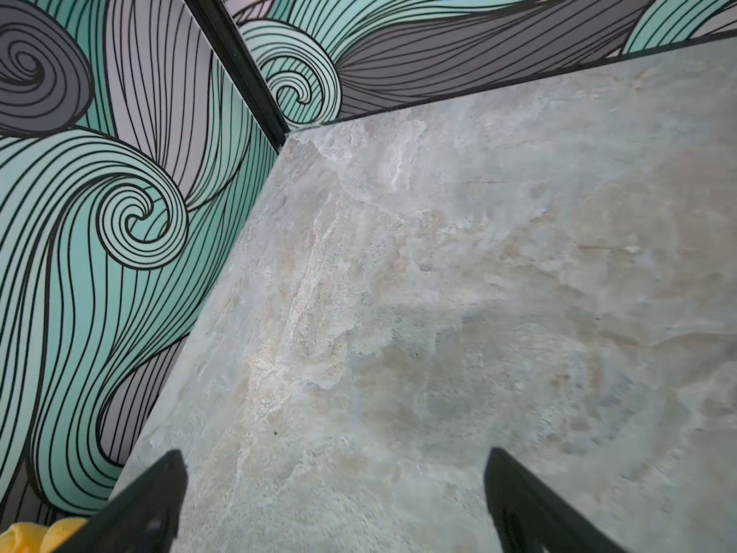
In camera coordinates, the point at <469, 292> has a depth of 26.0 cm.
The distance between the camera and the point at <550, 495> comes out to 7.7 cm.
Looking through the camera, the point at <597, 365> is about 20.9 cm away.
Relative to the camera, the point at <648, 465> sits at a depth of 17.9 cm.
